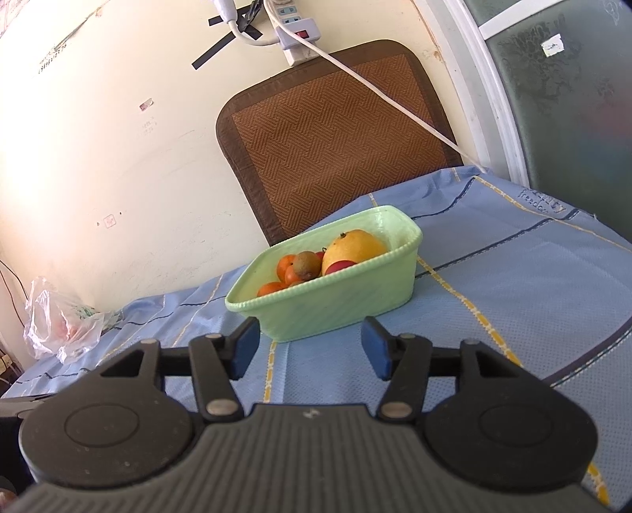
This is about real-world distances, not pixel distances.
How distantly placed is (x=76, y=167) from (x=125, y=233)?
0.21 m

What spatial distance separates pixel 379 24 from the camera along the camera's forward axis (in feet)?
1.33

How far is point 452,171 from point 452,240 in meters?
0.22

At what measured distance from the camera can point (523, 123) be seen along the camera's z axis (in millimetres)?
325

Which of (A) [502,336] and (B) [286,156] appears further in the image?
(B) [286,156]

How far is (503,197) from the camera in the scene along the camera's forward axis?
1.032 feet

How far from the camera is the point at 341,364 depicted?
0.19 meters

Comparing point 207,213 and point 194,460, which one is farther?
point 207,213

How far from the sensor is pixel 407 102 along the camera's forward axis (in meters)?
0.44

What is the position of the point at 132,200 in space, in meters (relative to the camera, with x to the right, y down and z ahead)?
(-0.365, -0.110, 0.520)

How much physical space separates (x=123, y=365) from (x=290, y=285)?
208 mm

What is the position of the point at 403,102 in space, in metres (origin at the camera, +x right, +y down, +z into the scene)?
(0.160, -0.261, 0.441)

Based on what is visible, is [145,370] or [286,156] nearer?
[145,370]

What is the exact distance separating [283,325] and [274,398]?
0.06 metres

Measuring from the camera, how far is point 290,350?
9.05 inches

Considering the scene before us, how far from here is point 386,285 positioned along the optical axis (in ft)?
0.69

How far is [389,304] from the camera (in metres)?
0.22

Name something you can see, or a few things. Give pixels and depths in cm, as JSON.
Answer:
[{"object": "brown kiwi-like fruit", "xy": [307, 263], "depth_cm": 26.6}, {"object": "big yellow mango", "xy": [358, 247], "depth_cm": 24.1}, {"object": "green basket", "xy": [336, 312], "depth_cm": 22.2}]
